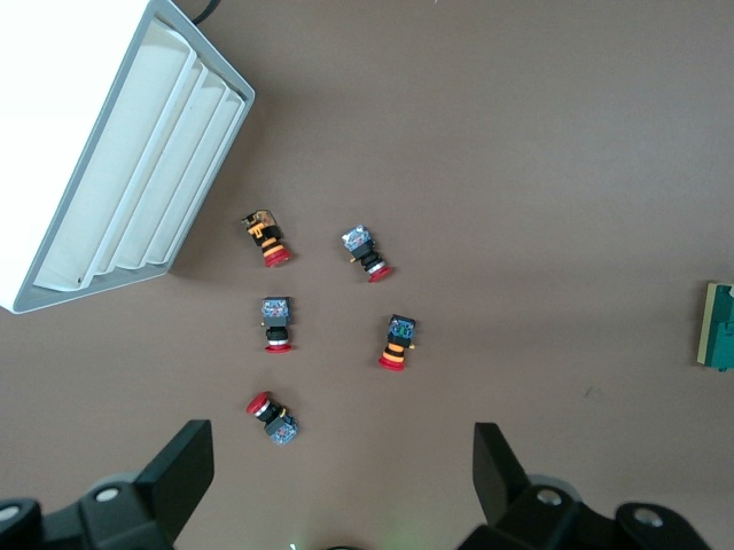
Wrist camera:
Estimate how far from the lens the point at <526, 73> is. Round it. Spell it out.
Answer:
sixty-one centimetres
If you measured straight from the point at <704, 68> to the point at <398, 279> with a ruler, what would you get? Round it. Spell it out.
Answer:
fifty-one centimetres
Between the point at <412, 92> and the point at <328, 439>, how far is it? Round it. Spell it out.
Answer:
fifty-two centimetres
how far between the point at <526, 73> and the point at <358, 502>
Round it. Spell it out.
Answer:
sixty-eight centimetres
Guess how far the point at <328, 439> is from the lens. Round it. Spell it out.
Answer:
sixty-eight centimetres
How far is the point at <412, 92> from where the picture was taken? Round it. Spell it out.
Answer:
sixty-one centimetres
